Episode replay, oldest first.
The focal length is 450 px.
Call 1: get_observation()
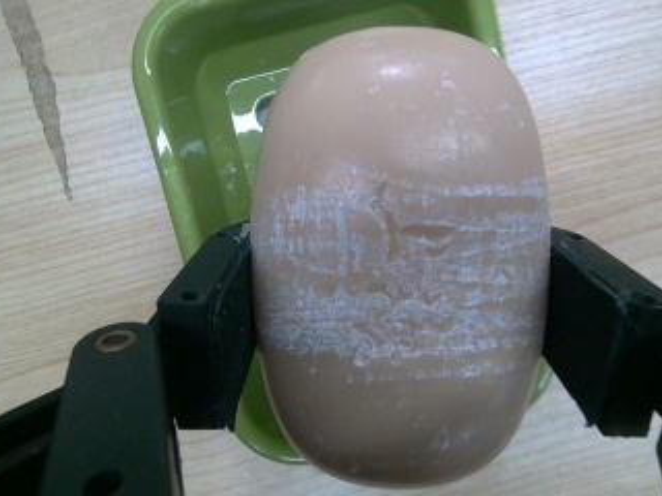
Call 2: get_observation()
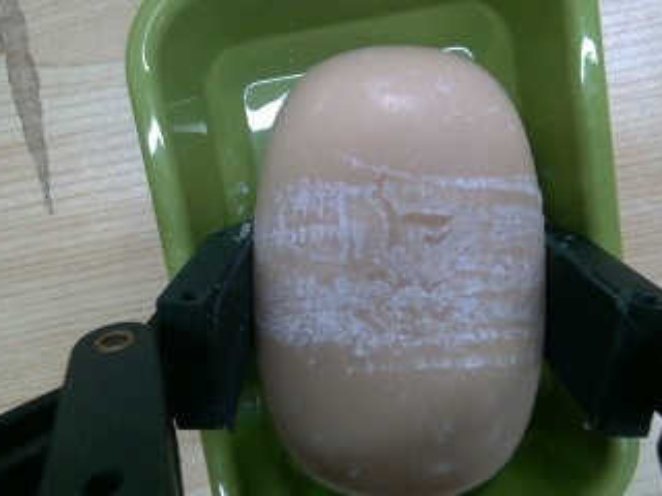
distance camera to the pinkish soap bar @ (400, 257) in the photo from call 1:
2.8 in.
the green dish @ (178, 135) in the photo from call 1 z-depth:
4.7 in.
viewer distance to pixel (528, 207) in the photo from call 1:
2.9 in.
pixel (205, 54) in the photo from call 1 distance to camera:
5.0 in.
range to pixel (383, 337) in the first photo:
2.9 in.
